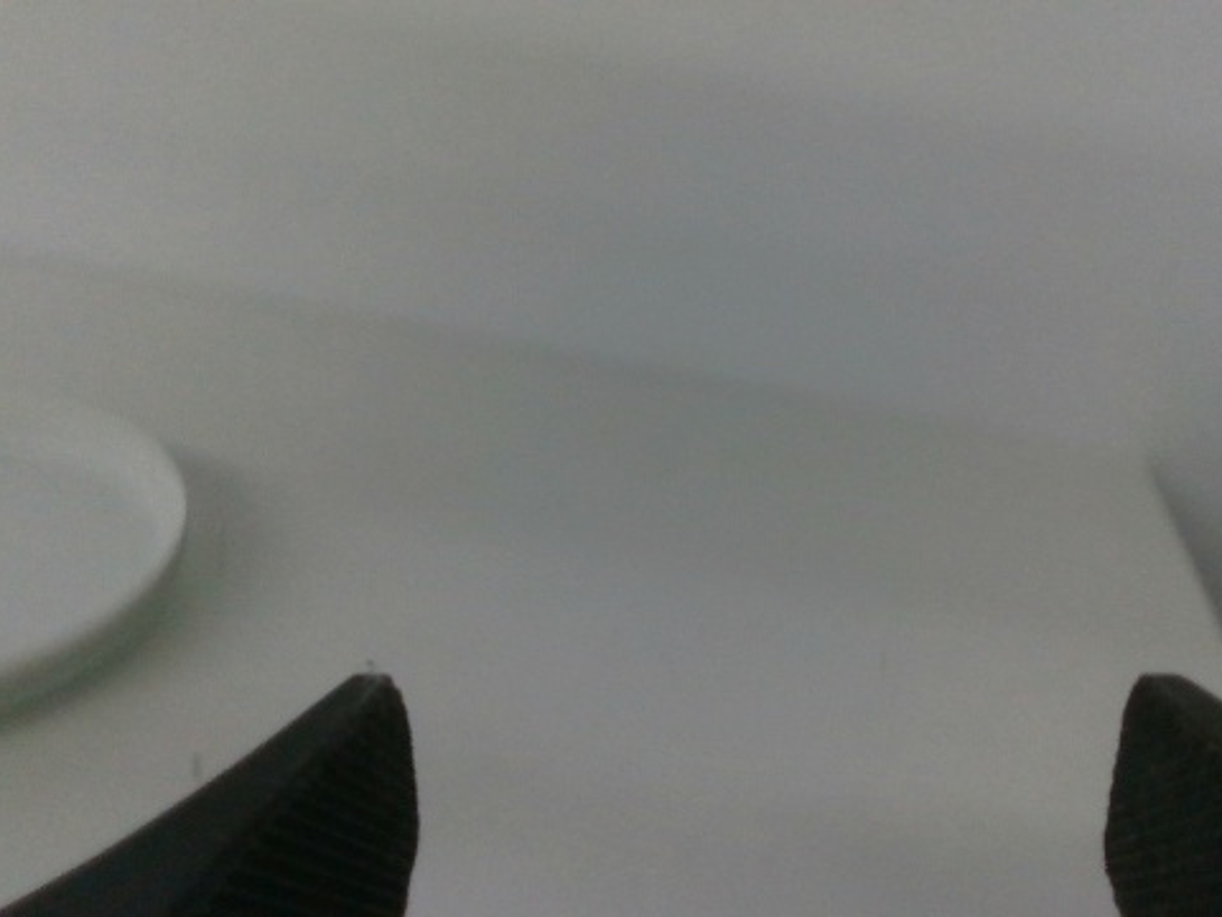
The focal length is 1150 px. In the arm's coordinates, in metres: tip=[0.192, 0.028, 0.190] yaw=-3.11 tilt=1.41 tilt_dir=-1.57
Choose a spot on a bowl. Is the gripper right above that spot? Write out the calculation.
Bowl: at (3, 574)
Spot straight below the gripper: below the image
Gap right in the image ≈ -0.220 m
Gap up in the image ≈ 0.238 m
Image right, in the arm's axes = (cos(yaw), sin(yaw)) = (cos(-3.11), sin(-3.11)) = (-1.000, -0.032)
Image up, in the arm's axes = (-sin(yaw), cos(yaw)) = (0.032, -1.000)
Move = gap right * image right + gap up * image up = -0.220 * (-1.000, -0.032) + 0.238 * (0.032, -1.000) = (0.228, -0.231) m
Target = tip + move = (0.192, 0.028) + (0.228, -0.231) = (0.420, -0.203) m
Length of the move = sqrt(0.228^2 + (-0.231)^2) = 0.325 m
Lined up (within 0.02 m)? 0.325 >= 0.02, so no
